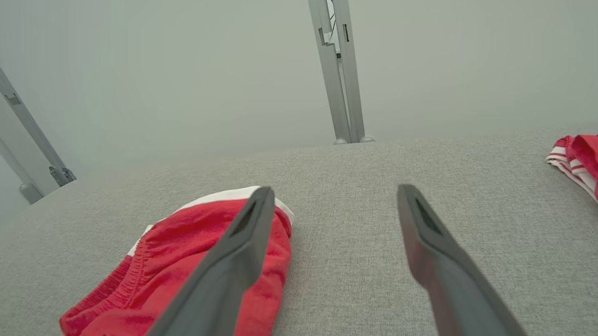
Input: Which of these is closer to the viewer: the spot at pixel column 299, row 27 or the spot at pixel column 427, row 217?
Output: The spot at pixel column 427, row 217
Input: I need the actual distance from the spot at pixel column 299, row 27 to the spot at pixel column 352, row 148, not the on-screen one. [mm]
Output: Roughly 362 mm
Input: I want to know how far the spot at pixel column 427, row 217 is from the spot at pixel column 487, row 6. [mm]
Output: Roughly 646 mm
Input: The spot at pixel column 344, row 170 and the spot at pixel column 161, row 228: which one is nearer to the camera?
Output: The spot at pixel column 161, row 228
Input: How far off is the spot at pixel column 161, row 228 from the spot at pixel column 344, row 170 (mm)?
Output: Roughly 216 mm
Input: Which is closest to the camera between the spot at pixel column 352, row 148 and the spot at pixel column 487, row 6?
Output: The spot at pixel column 352, row 148
Input: How far back from the lens is the spot at pixel column 512, row 120 (mm)?
Output: Roughly 641 mm
